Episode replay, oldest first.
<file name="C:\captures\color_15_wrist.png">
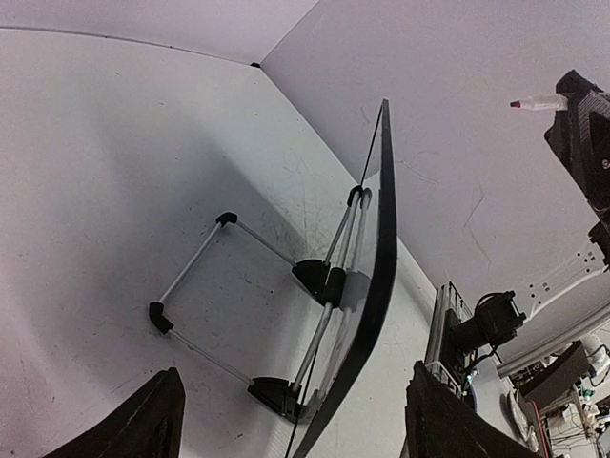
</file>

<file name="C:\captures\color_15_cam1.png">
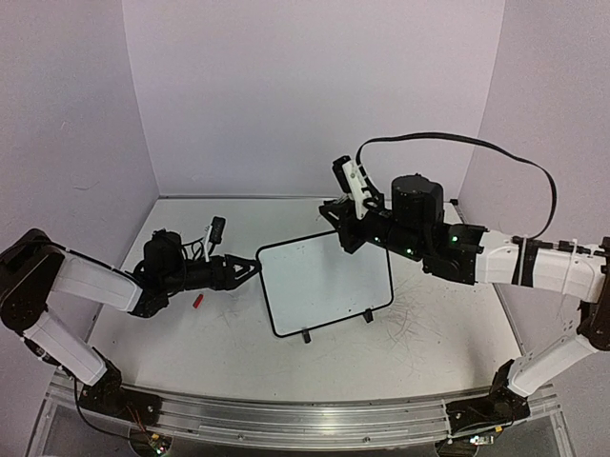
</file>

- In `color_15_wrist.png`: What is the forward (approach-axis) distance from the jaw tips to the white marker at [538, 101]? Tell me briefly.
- Roughly 0.091 m.
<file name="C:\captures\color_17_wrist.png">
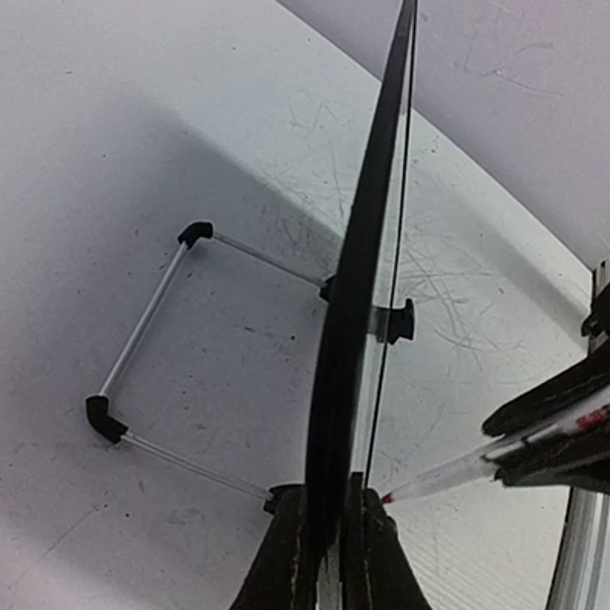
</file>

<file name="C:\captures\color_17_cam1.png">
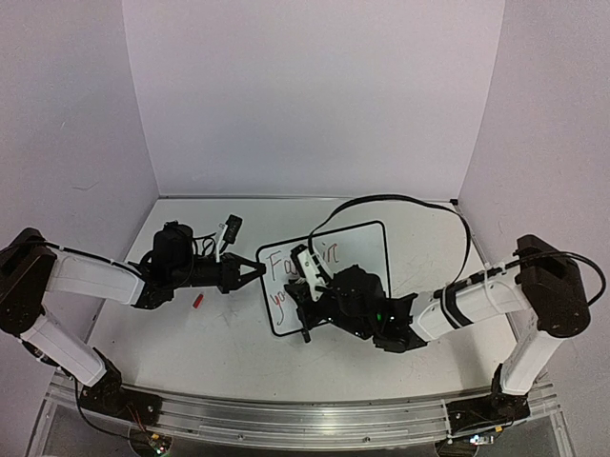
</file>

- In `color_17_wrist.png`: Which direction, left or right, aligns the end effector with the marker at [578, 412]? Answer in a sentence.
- I'd say right.
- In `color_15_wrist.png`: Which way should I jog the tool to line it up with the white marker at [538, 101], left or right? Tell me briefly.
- Right!
